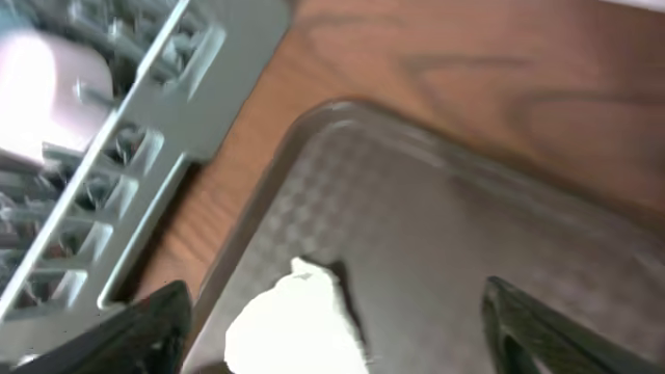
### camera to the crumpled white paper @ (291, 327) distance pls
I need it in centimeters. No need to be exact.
The crumpled white paper @ (291, 327) sits about 24 cm away.

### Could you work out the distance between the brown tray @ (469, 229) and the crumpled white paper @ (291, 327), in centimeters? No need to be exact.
About 15 cm, straight-line.

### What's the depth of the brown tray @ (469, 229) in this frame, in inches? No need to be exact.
It's roughly 10 in from the lens.

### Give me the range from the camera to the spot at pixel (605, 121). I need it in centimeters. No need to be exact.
About 24 cm.

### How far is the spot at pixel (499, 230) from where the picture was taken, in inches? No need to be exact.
Roughly 9 in from the viewpoint.

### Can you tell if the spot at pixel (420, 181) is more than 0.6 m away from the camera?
no

